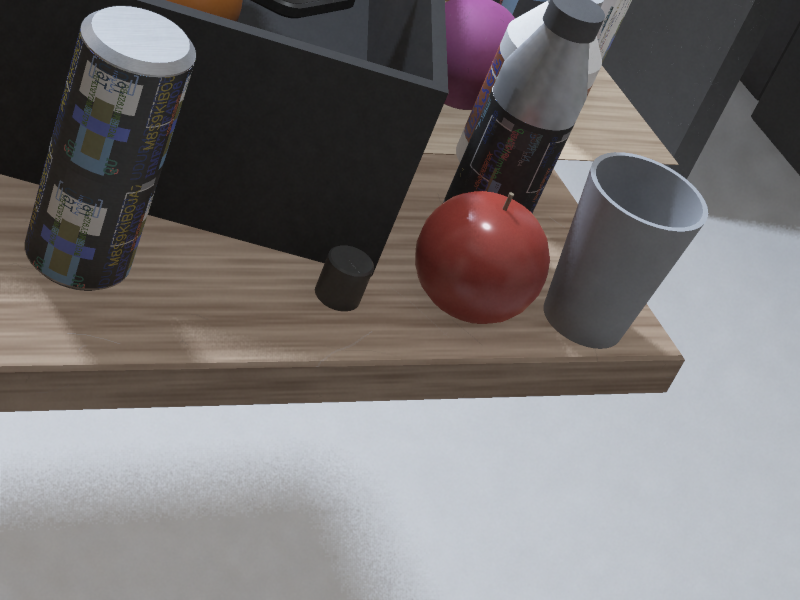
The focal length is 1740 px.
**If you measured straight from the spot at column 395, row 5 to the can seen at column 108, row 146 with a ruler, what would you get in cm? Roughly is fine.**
About 31 cm

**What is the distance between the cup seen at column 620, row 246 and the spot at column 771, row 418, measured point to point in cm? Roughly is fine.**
About 152 cm

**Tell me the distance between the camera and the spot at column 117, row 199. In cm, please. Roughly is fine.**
About 81 cm

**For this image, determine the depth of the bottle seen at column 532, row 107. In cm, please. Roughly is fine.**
About 92 cm

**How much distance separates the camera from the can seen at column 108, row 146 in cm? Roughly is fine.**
About 79 cm

